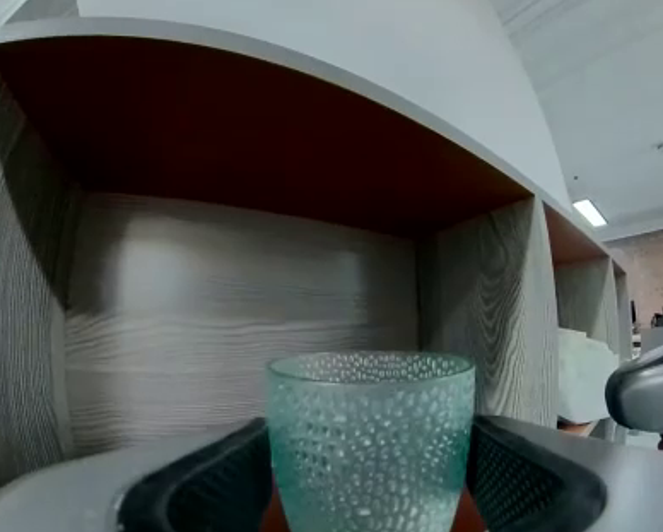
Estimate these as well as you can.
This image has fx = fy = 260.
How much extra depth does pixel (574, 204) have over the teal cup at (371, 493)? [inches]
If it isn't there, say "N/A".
The depth gap between the teal cup at (371, 493) and the farther pixel (574, 204) is 89.7 inches.

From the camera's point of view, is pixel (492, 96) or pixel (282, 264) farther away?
Between pixel (282, 264) and pixel (492, 96), the object deeper in the scene is pixel (492, 96).

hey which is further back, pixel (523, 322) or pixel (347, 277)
Comparing pixel (523, 322) with pixel (347, 277), the object at greater depth is pixel (347, 277).

